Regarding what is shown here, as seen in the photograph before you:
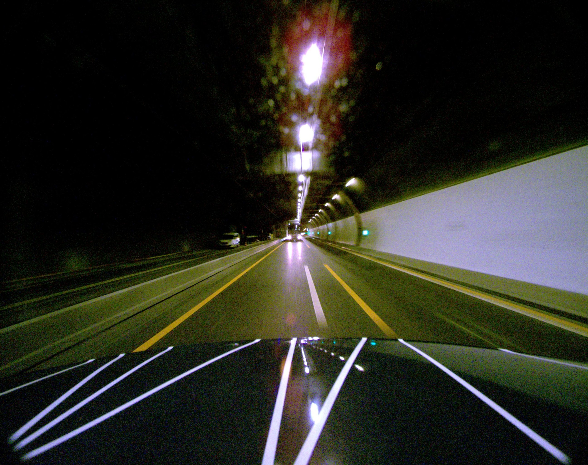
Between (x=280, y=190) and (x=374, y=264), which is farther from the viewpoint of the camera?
(x=280, y=190)

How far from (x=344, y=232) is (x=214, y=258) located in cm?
1688

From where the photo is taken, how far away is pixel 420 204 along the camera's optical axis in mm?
9745

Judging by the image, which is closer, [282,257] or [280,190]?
[282,257]

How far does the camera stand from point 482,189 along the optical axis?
21.1ft

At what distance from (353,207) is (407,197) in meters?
9.04

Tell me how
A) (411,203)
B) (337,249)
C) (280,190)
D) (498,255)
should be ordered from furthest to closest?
(280,190)
(337,249)
(411,203)
(498,255)

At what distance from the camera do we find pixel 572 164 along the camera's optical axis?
4.32m

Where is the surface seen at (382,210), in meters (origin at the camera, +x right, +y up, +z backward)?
(5.88, 1.66, -13.91)

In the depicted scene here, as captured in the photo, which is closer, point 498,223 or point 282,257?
point 498,223

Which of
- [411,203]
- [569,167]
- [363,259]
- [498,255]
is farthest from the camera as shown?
[363,259]

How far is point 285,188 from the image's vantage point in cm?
2930

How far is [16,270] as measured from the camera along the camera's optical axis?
790cm

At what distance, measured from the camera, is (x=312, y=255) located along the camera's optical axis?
49.1 ft

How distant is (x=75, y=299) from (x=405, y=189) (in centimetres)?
1327

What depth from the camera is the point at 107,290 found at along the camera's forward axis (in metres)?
6.72

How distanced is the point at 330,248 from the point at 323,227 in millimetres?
26753

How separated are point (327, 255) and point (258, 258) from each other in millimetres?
4877

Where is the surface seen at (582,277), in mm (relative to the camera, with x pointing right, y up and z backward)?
(5879, -865, -4226)

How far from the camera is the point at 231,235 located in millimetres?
24309

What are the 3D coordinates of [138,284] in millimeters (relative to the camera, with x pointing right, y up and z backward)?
(-5696, -1792, -7527)

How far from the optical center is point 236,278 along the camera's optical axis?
7.99m

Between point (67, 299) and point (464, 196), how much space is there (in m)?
12.8
